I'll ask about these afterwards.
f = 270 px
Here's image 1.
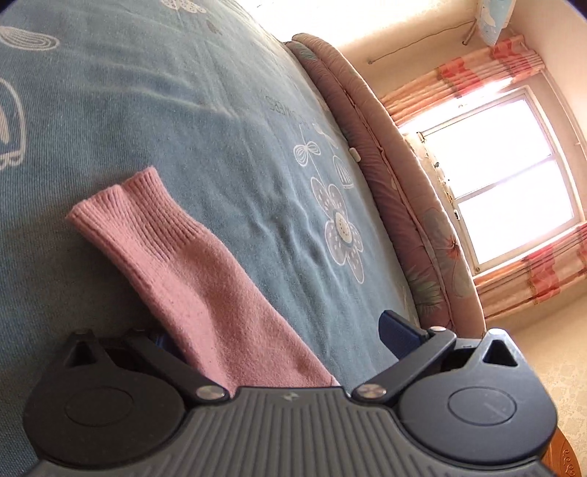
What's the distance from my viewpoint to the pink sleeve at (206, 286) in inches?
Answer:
5.3 inches.
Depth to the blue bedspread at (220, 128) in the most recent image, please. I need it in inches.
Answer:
9.0 inches.
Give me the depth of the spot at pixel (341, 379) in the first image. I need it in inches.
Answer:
9.4 inches.
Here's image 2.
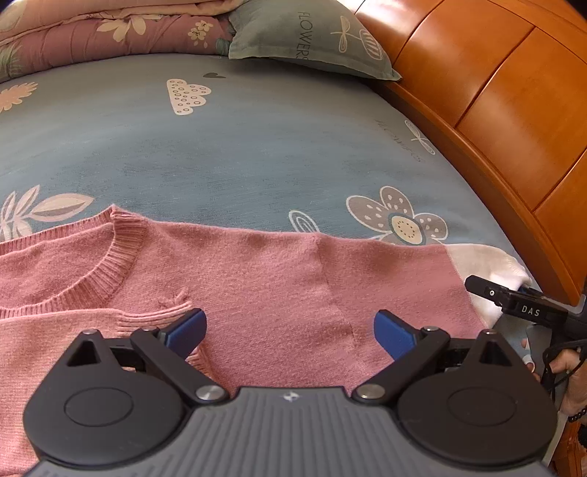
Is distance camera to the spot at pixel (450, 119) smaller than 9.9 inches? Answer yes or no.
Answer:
No.
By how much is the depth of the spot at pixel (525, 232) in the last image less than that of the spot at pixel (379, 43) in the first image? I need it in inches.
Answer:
49.2 inches.
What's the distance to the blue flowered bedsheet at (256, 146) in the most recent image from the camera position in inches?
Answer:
12.2 inches.
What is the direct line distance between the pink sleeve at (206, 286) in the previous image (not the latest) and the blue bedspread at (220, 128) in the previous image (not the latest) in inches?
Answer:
6.3 inches.
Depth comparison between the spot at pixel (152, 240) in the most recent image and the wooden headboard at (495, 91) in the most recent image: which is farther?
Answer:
The wooden headboard at (495, 91) in the most recent image.
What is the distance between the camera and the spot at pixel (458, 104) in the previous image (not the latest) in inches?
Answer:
71.4 inches.
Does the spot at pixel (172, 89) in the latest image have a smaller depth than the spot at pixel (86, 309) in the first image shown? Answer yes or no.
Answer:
No.
